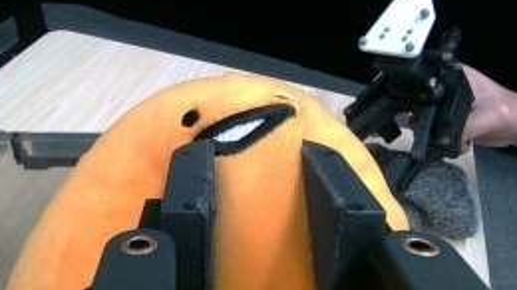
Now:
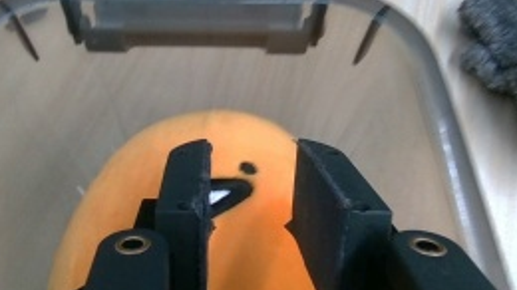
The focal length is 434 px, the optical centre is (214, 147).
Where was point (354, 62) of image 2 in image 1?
hidden
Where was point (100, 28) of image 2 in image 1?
[33, 156]
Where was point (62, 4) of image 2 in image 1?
[11, 143]
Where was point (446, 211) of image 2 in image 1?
hidden
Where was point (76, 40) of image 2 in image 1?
[17, 162]
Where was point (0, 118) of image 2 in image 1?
out of view
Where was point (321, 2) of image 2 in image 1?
hidden
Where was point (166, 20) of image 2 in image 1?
[69, 151]
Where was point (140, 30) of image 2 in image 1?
[55, 157]
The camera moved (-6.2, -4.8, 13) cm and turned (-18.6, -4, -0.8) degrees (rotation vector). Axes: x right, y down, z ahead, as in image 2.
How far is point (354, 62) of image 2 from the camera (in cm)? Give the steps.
Match in image 1: hidden, so can't triangulate
Estimated depth ≈ 16.9 cm
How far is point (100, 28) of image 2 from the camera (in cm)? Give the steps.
Match in image 1: (33, 156)
Lens distortion: small
Without the rotation = (33, 156) rotated by (18.6, 4, 0.8) degrees = (61, 10)
Disparity in x = 61 - 100 = -39 px
Pixels from centre = 61 - 214 = -153 px
Depth = (focal length × move right - pixels from centre × move ahead) / disparity = (434 × (-6.2) - (-153) × 13) / (-39) = (-2690.8 - (-1989)) / (-39) = -701.8 / (-39) = 18.0 cm
